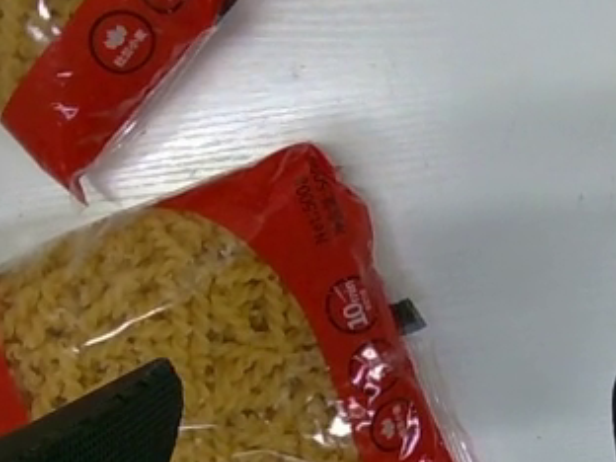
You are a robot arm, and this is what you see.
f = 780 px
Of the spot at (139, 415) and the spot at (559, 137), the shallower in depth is the spot at (139, 415).
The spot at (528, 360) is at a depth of 32.9cm.
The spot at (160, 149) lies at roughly 32.8cm from the camera.
